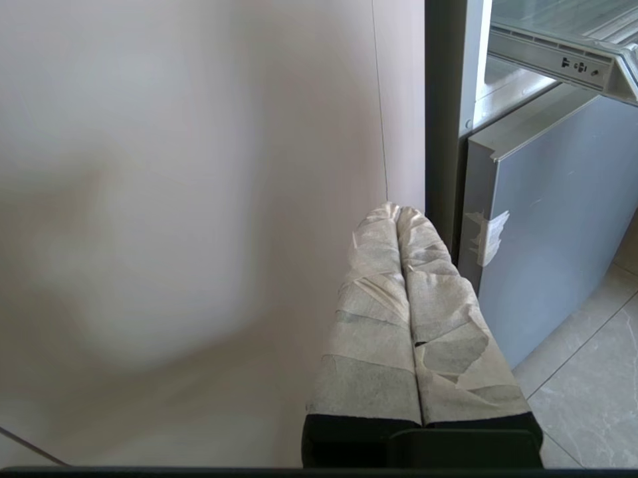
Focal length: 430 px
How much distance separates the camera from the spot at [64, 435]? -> 43.5 cm
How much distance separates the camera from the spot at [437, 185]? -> 58.7 cm
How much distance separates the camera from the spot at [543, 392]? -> 103.0 cm
